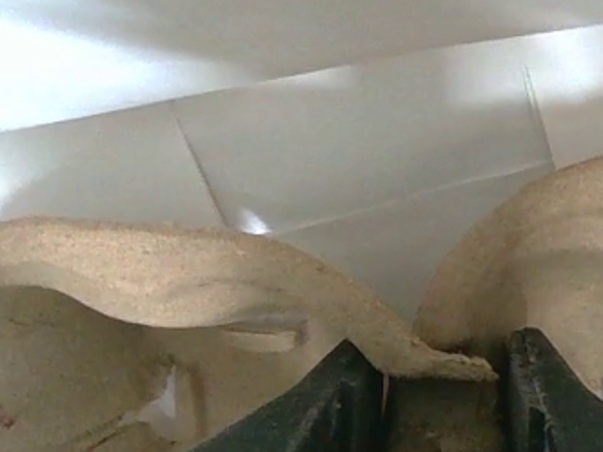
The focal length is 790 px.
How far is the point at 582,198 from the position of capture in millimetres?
124

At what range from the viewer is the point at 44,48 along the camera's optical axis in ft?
0.537

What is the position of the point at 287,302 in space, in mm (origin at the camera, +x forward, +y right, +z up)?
(130, -2, -12)

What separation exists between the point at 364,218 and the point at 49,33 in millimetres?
70

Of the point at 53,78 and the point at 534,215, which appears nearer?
the point at 534,215

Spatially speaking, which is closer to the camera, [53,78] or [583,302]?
[583,302]

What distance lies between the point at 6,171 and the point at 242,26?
59 mm

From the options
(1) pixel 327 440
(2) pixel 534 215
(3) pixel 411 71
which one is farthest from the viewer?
(3) pixel 411 71

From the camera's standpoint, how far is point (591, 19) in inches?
5.70

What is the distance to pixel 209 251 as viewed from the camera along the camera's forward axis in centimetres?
13.2

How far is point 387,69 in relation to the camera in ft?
0.512

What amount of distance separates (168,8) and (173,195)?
0.128 feet

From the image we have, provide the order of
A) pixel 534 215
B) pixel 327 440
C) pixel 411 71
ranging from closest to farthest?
pixel 327 440, pixel 534 215, pixel 411 71

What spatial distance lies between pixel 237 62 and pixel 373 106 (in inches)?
1.08

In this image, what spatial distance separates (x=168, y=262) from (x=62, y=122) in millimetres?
52

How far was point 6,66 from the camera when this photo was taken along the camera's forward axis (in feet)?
0.547

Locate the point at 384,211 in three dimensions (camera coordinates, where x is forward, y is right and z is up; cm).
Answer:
(17.1, 1.8, 0.3)

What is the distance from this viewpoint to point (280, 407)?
0.331 ft

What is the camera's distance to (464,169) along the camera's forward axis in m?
0.164

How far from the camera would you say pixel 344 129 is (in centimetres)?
16.4

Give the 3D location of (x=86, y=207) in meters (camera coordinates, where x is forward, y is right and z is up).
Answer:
(0.180, -0.044, 0.004)
